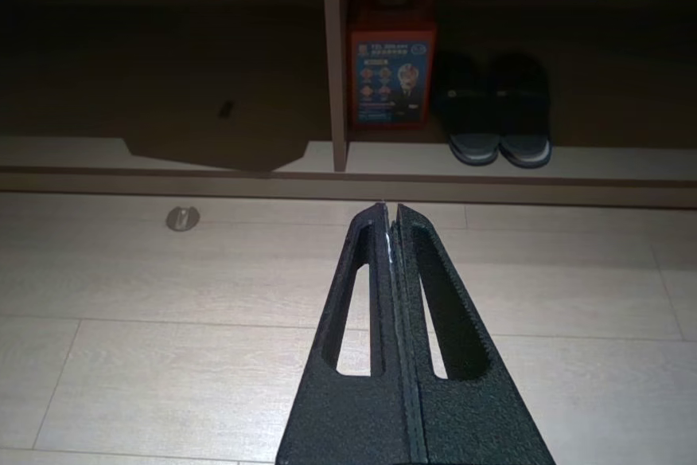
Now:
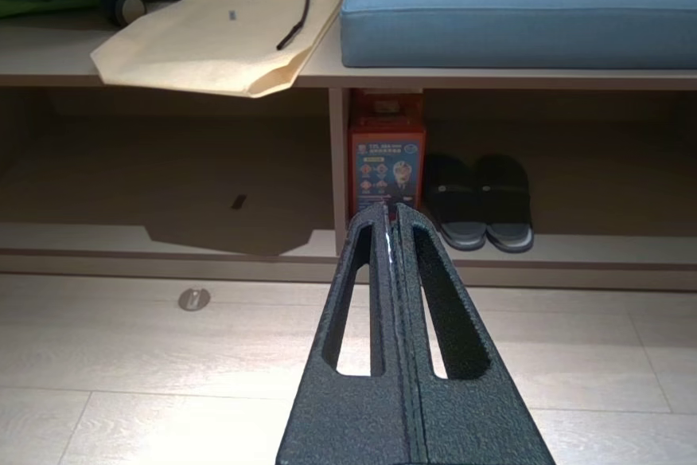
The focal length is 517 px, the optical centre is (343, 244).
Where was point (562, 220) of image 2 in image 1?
[584, 130]
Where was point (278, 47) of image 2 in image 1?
out of view
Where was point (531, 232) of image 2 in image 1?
[548, 144]
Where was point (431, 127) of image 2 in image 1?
[442, 22]
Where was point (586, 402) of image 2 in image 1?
[595, 329]
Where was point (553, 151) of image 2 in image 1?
[578, 47]
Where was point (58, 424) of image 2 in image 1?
[49, 354]
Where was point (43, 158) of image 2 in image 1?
[5, 58]
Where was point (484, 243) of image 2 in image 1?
[497, 157]
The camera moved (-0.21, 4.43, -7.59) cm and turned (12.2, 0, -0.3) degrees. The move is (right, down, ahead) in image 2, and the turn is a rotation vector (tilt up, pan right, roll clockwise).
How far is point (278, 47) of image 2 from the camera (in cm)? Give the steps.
In image 1: out of view, so can't triangulate
Estimated depth ~ 77.9 cm
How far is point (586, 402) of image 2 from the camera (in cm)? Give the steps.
In image 1: (595, 329)
Lens distortion: small
Corrected for the turn = (595, 329) rotated by (-12.2, 0, 0.3) degrees = (610, 449)
Parallax in y = 449 - 402 = 47 px
Pixels from centre = 449 - 244 = 205 px
Depth = (focal length * move down - pixels from centre * move ahead) / parallax = (517 * 4.43 - 205 * (-7.59)) / 47 = (2290.31 - (-1555.95)) / 47 = 3846.26 / 47 = 81.8 cm
